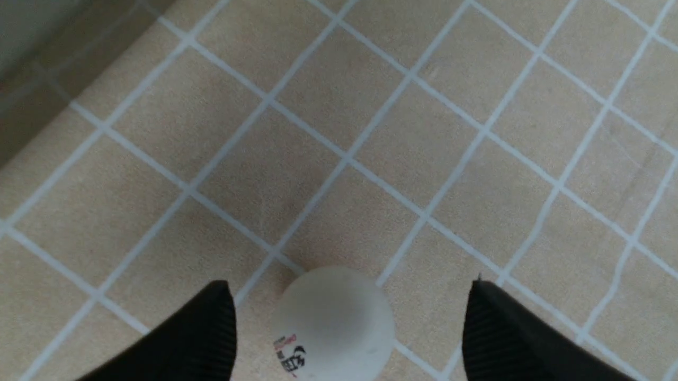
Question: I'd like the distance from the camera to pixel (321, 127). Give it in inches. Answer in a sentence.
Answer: The range from the camera to pixel (321, 127) is 7.6 in.

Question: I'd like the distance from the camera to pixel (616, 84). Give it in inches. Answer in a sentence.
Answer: The range from the camera to pixel (616, 84) is 8.9 in.

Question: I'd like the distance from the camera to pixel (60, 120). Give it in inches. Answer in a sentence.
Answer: The range from the camera to pixel (60, 120) is 6.9 in.

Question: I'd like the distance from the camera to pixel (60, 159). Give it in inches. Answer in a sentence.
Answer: The range from the camera to pixel (60, 159) is 6.8 in.

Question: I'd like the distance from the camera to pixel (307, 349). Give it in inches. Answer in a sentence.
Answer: The range from the camera to pixel (307, 349) is 5.5 in.

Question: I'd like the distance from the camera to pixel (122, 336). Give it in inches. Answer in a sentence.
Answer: The range from the camera to pixel (122, 336) is 6.4 in.

